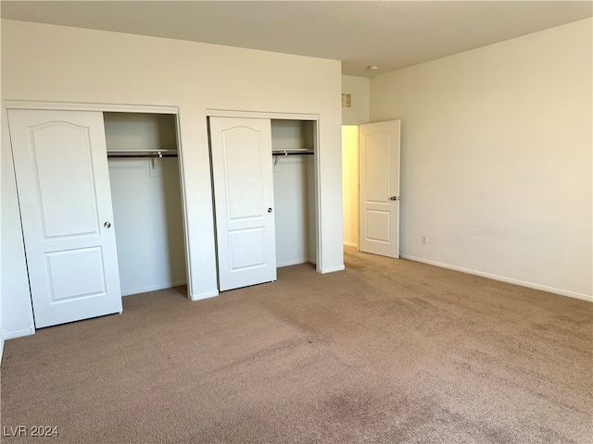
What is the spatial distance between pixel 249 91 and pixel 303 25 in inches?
41.4

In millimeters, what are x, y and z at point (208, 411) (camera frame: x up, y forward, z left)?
(-1190, 2389, 550)

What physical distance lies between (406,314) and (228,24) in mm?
3270

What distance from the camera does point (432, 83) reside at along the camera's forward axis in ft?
17.2

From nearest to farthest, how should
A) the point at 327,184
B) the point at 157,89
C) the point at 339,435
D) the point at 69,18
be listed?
the point at 339,435, the point at 69,18, the point at 157,89, the point at 327,184

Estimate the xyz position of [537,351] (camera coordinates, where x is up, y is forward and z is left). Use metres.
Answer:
(-1.02, 2.99, -1.90)

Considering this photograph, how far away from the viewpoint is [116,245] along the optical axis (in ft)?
13.8

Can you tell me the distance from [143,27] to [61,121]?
1161mm

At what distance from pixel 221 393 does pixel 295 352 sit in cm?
72

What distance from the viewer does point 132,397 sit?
255 cm

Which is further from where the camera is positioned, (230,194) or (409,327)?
(230,194)

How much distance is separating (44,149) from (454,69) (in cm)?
477

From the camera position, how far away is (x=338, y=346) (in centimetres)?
317

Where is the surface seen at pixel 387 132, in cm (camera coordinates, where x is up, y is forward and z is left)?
(136, 580, -139)

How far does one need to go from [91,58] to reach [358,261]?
4.29m

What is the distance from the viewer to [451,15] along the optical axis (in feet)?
11.5

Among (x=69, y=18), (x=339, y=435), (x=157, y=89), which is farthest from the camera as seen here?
(x=157, y=89)

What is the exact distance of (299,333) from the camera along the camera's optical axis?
3.44 meters

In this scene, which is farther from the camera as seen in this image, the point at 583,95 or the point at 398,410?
the point at 583,95

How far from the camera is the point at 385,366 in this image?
2.84 meters

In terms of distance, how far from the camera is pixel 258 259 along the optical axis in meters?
4.84

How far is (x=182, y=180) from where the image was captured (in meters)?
4.17
